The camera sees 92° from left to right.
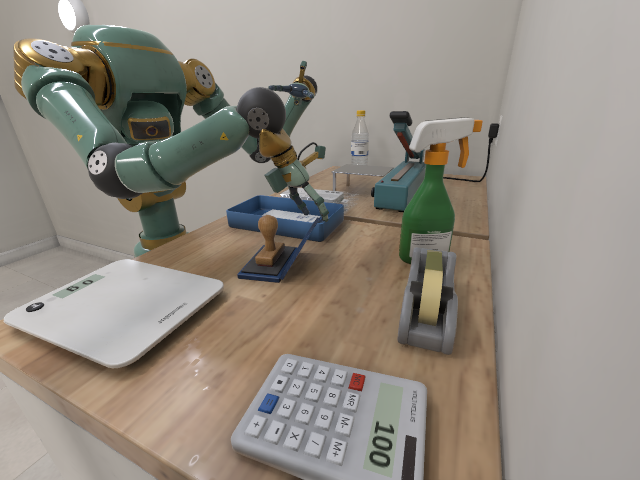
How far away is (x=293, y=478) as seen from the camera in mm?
226

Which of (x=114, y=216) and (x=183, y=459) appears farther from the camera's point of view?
(x=114, y=216)

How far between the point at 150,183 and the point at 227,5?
3.935ft

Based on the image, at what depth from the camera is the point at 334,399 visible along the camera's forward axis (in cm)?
26.4

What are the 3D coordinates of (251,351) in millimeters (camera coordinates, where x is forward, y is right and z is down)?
(342, -76, 124)

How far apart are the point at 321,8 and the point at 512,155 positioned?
97.7cm

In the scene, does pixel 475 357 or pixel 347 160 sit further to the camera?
pixel 347 160

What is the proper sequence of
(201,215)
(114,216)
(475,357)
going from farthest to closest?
(114,216)
(201,215)
(475,357)

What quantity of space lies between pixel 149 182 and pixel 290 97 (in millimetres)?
571

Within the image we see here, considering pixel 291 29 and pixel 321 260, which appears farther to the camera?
pixel 291 29

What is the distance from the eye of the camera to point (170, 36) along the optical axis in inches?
56.34

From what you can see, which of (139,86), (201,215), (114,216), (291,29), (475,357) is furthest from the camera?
(114,216)

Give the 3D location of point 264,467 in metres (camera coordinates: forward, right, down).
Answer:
(0.233, -0.042, 0.172)

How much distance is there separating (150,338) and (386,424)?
0.260m

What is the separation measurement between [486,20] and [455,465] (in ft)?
3.807

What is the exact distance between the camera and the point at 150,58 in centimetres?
65.6

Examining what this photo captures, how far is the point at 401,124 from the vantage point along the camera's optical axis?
70.6cm

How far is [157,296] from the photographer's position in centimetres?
41.2

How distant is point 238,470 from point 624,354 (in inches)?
9.75

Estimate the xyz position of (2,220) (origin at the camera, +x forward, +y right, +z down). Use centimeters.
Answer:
(235.7, -243.0, -14.9)

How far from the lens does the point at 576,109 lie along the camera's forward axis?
21.3 cm

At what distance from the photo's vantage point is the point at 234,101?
4.646ft

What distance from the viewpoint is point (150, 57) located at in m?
0.656
